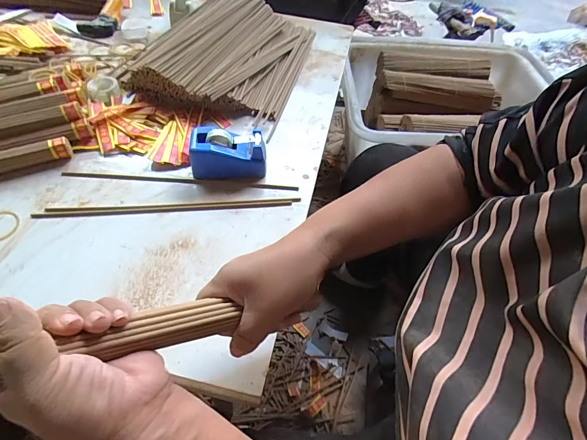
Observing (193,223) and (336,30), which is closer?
(193,223)

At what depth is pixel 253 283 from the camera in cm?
25.2

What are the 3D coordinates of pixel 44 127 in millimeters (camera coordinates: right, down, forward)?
(-342, -126, 461)

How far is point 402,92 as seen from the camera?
89.8cm

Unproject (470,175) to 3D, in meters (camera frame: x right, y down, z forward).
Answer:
(0.166, -0.041, 0.320)

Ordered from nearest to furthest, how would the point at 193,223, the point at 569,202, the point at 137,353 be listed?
the point at 569,202, the point at 137,353, the point at 193,223

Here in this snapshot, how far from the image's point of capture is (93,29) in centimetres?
66.6

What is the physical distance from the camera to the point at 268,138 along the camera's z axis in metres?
0.525

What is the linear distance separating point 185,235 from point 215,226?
36 mm

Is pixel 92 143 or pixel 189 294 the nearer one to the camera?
pixel 189 294

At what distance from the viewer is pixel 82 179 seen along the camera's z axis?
451 mm

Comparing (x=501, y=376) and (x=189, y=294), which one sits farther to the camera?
(x=189, y=294)

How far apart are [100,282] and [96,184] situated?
150mm

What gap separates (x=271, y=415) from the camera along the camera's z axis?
66.5 centimetres

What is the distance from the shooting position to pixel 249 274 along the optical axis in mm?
254

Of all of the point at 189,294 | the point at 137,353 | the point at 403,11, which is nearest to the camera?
the point at 137,353

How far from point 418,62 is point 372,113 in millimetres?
183

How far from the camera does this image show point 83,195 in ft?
1.426

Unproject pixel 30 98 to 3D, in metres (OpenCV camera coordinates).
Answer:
(-0.366, -0.170, 0.468)

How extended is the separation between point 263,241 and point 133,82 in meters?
0.362

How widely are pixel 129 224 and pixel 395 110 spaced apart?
77.1 cm

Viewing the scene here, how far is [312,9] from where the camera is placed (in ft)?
3.276

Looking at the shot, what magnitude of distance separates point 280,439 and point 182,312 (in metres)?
0.176
